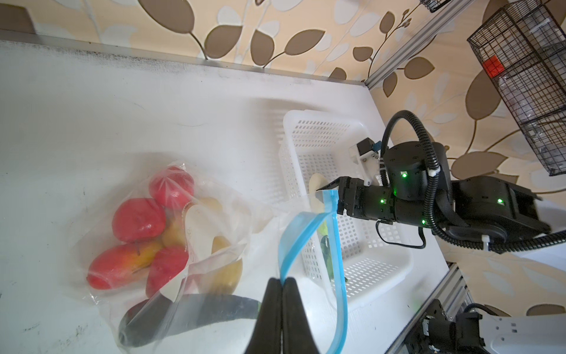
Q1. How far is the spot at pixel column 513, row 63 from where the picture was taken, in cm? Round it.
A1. ~45 centimeters

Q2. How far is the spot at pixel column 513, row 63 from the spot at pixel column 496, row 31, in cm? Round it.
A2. ~8 centimeters

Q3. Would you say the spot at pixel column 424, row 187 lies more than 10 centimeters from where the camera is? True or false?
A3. true

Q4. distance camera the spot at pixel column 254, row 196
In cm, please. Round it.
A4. ~41 centimeters

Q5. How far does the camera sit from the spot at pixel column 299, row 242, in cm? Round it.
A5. ~10 centimeters

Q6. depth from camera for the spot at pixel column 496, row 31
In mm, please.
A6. ~466 millimeters

